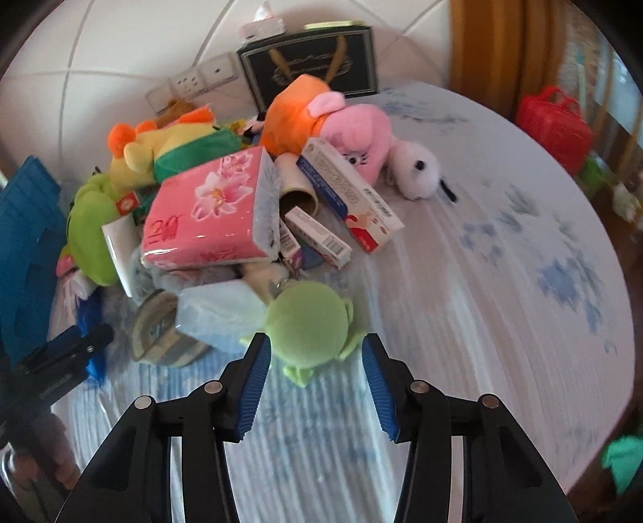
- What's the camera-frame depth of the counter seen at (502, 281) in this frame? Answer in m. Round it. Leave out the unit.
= 0.20
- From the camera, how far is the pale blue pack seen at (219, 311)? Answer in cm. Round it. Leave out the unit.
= 17
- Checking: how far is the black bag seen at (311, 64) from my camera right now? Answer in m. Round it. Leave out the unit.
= 0.36
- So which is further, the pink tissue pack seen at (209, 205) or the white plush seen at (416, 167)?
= white plush
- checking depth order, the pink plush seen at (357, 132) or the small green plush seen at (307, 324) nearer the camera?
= small green plush
